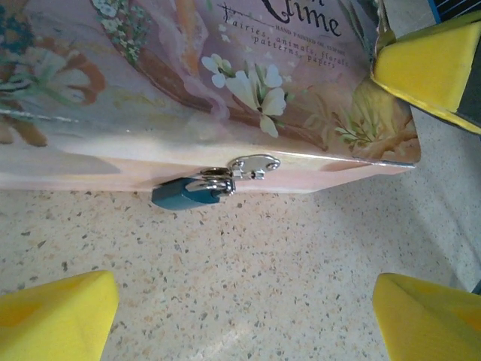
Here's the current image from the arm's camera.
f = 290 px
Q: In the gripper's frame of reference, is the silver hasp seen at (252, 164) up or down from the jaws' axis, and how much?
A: 27 millimeters up.
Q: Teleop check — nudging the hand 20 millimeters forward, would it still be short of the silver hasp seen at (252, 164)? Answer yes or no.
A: Yes.
